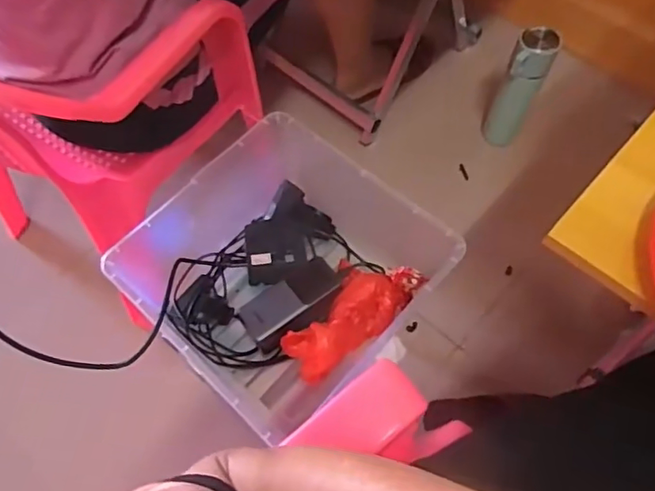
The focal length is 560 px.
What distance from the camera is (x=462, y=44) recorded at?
4.219 feet

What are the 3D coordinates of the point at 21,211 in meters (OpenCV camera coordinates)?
(-0.586, -0.065, 1.044)

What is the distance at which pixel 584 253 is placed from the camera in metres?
0.47

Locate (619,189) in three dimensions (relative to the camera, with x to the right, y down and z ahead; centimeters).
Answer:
(24.7, -4.7, 49.8)

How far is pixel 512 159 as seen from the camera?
45.03 inches

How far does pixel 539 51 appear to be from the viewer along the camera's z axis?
0.96 m

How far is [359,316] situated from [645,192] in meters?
0.33

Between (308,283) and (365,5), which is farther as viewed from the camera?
(365,5)

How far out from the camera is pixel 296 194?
30.97 inches

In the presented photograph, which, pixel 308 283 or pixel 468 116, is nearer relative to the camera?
pixel 308 283

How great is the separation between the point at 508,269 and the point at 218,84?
1.980 feet

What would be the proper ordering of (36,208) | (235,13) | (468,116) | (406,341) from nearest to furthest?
(235,13)
(406,341)
(36,208)
(468,116)

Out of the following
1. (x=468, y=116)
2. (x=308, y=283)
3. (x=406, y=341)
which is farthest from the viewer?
(x=468, y=116)

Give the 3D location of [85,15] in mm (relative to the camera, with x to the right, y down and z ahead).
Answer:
(-244, -232, 553)

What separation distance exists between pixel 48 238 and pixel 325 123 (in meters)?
0.62

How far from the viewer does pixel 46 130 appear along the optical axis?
2.643 ft

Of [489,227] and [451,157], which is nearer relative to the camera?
[489,227]

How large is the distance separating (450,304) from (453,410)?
0.19 metres

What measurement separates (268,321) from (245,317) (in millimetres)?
31

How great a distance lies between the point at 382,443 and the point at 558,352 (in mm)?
708

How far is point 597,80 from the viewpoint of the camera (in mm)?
1182

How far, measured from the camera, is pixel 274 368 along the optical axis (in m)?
0.72

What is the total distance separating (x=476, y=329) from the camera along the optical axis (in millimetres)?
995
